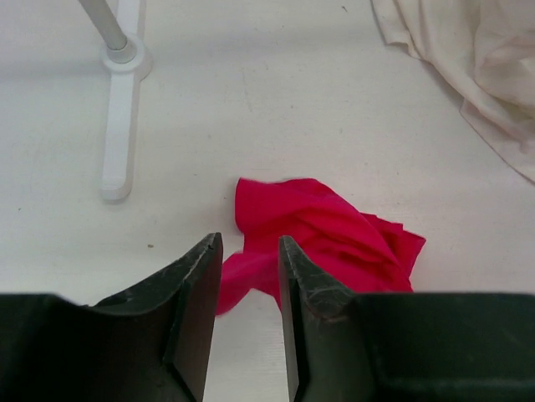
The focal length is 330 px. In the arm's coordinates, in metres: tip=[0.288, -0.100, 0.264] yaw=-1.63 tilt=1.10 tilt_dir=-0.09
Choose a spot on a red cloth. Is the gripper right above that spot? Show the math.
Red cloth: at (369, 251)
Spot straight below the gripper: (247, 262)
Error right in the image ≈ 0.133 m
Error up in the image ≈ 0.011 m
Image right, in the arm's axes = (cos(yaw), sin(yaw)) = (cos(-1.63), sin(-1.63)) = (-0.059, -0.998)
Image up, in the arm's axes = (-sin(yaw), cos(yaw)) = (0.998, -0.059)
Move = error right × image right + error up × image up = 0.133 × (-0.059, -0.998) + 0.011 × (0.998, -0.059) = (0.003, -0.133) m
Goal = tip + move = (0.288, -0.100) + (0.003, -0.133) = (0.291, -0.233) m
Distance to move = √(0.003² + (-0.133)²) = 0.133 m
Lined up (within 0.02 m)? 0.133 ≥ 0.02, so no
